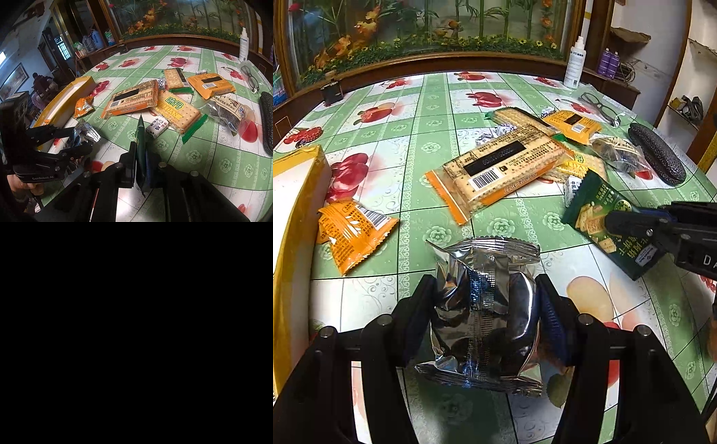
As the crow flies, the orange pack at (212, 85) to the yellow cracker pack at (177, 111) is 104 millimetres.
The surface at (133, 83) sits 275 millimetres from the camera.
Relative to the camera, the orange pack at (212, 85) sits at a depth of 168 millimetres.
